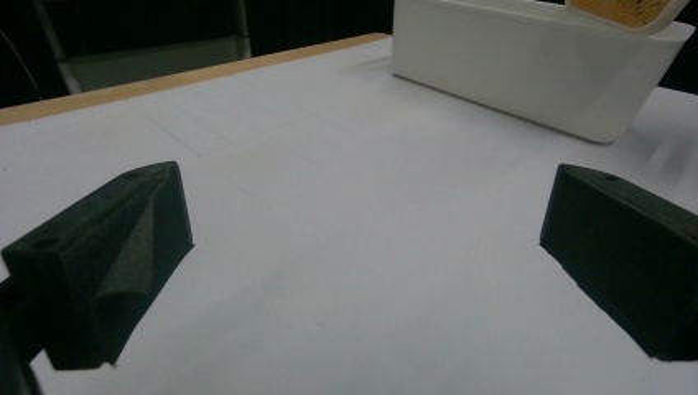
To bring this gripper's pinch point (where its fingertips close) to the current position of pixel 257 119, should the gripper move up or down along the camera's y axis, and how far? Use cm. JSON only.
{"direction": "up", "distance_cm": 7.1}

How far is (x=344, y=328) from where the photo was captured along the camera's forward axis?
6.68 inches

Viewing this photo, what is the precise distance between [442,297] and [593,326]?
0.247 feet

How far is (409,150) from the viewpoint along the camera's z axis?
309 millimetres

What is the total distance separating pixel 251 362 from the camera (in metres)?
0.15

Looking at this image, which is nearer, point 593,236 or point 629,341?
point 593,236

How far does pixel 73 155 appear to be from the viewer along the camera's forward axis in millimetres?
275

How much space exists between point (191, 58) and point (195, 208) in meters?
1.74

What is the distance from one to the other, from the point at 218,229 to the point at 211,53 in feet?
5.88

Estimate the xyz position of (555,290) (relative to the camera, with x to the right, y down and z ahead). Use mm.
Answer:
(113, 51, 195)

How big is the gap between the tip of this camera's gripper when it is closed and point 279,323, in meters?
0.10

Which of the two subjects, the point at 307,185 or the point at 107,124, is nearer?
the point at 307,185

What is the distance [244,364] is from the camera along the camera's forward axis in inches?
6.02

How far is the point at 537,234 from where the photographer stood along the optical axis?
23.1 centimetres

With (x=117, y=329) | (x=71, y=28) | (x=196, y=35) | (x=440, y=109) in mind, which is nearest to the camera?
(x=117, y=329)

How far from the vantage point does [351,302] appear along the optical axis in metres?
0.18

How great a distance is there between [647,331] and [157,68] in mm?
1908

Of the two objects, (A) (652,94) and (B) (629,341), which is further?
(A) (652,94)

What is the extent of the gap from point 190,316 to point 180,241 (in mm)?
108

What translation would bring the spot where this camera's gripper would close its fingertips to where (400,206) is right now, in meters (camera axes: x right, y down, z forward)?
(0.031, 0.011, 0.140)

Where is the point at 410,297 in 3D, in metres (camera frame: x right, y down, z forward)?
(0.032, 0.052, 0.186)

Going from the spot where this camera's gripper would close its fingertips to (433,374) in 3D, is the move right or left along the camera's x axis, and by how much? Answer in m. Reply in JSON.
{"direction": "right", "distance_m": 0.032}

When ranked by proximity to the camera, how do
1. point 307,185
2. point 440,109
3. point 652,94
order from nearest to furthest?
point 307,185
point 440,109
point 652,94

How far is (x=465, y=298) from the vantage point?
187mm

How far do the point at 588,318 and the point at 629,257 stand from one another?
13.9cm

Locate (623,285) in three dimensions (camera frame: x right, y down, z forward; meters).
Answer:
(0.055, 0.018, 0.071)

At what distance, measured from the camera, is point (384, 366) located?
0.16 meters
